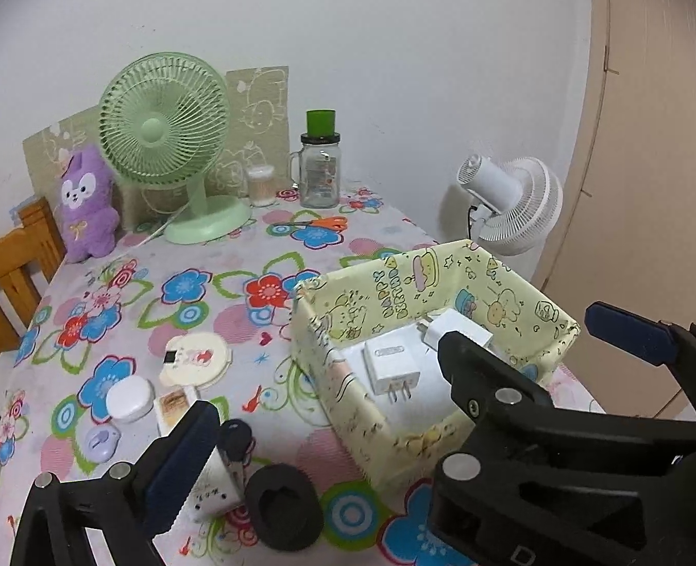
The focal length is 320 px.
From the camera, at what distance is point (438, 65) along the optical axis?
0.629m

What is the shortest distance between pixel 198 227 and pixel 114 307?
20.1 centimetres

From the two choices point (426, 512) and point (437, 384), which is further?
point (437, 384)

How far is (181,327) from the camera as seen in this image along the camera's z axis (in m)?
0.335

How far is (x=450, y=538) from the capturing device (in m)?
0.048

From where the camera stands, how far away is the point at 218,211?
0.540 metres

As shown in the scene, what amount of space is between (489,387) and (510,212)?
76.1 cm

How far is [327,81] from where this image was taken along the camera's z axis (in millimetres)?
579

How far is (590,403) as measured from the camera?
0.254 meters

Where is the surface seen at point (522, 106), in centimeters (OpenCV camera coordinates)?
(53.8, -56.6, 77.3)

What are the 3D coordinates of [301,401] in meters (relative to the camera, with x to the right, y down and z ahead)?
(-0.042, 0.106, 0.268)

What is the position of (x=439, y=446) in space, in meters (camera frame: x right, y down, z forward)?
(0.047, 0.083, 0.142)

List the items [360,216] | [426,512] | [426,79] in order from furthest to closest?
1. [426,79]
2. [360,216]
3. [426,512]

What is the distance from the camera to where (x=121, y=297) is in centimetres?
37.8

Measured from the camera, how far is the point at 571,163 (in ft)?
3.084

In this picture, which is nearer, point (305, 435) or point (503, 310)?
point (305, 435)

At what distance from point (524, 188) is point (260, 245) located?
0.646 m

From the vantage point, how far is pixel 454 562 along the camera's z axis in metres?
0.151

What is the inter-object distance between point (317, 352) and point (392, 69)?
681 mm

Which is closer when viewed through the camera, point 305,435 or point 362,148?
point 305,435

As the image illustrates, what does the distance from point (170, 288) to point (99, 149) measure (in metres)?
0.262

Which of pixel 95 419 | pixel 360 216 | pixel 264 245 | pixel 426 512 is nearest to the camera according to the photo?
pixel 426 512

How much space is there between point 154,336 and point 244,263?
0.560 feet
